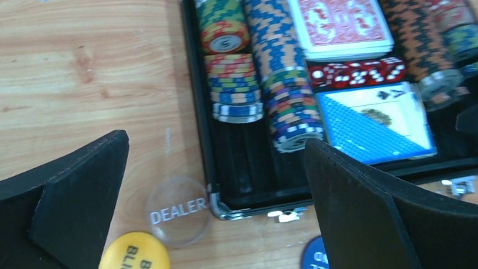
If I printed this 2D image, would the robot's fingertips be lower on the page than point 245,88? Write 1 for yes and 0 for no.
1.
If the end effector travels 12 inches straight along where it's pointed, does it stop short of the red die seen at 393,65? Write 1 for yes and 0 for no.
0
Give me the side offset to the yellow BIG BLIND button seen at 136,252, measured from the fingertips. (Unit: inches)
Left by 2.2 inches.
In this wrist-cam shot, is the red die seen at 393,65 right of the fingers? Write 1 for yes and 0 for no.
1
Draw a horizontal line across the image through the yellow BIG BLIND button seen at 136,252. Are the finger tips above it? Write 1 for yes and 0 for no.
1.
